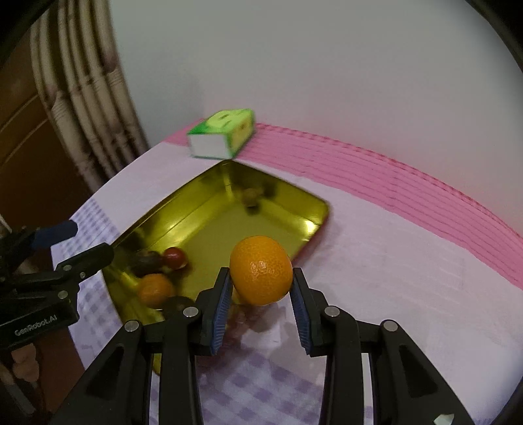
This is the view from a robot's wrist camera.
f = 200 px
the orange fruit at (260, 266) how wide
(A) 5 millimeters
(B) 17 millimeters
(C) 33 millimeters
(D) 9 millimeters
C
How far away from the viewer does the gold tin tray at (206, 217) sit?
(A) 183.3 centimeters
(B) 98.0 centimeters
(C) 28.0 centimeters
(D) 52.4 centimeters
C
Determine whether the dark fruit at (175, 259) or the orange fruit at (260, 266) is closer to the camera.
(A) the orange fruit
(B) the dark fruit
A
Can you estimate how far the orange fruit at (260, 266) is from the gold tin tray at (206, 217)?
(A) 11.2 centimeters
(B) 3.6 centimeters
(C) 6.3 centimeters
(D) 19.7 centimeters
D
